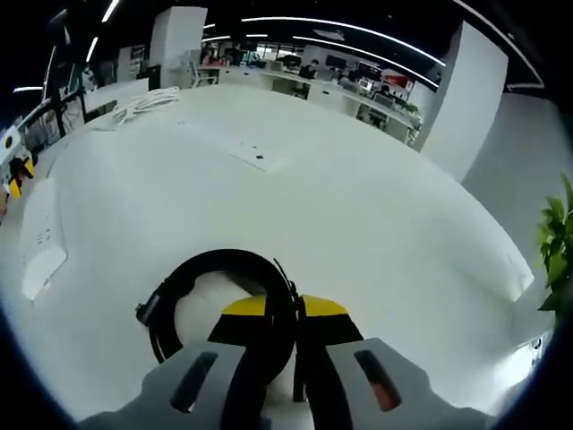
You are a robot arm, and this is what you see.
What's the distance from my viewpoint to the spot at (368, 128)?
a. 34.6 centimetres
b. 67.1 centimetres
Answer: b
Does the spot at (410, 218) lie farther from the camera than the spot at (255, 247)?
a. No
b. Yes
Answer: b
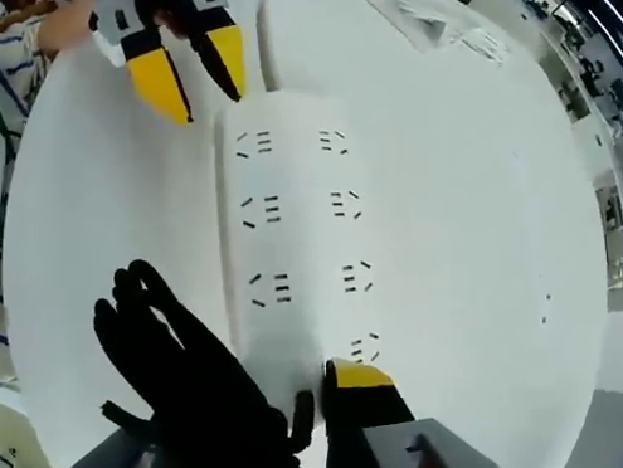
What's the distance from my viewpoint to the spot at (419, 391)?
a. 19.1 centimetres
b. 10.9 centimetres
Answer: a
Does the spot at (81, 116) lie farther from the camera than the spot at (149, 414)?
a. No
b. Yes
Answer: b
